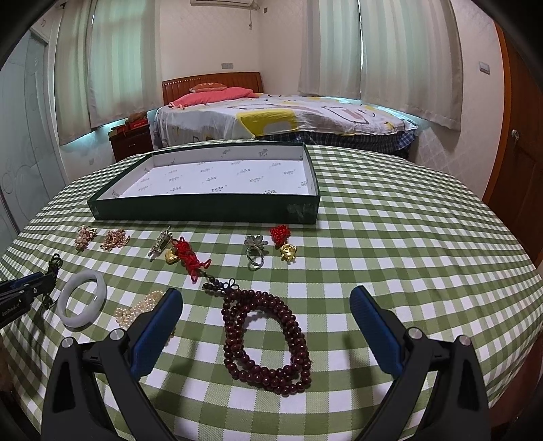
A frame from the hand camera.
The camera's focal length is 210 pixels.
Which has the lower depth value, pixel [247, 183] or pixel [357, 253]? Answer: pixel [357, 253]
Determine whether pixel [432, 186] is positioned at a distance of less than 700 mm from the camera. Answer: yes
Is pixel [166, 119] nearer than 2500 mm to the camera or not? Answer: yes
Is pixel [288, 210] out past 300 mm from the camera? Answer: no
Estimate the distance from the camera to pixel [253, 213]. Roughly is fine. Answer: about 218 mm
How far does pixel [423, 262] lie from the point of view of this shot? Roughly is fine. Answer: about 167 mm
What distance separates pixel [288, 210] from pixel [253, 213]? Roughly is fine. Answer: about 37 mm
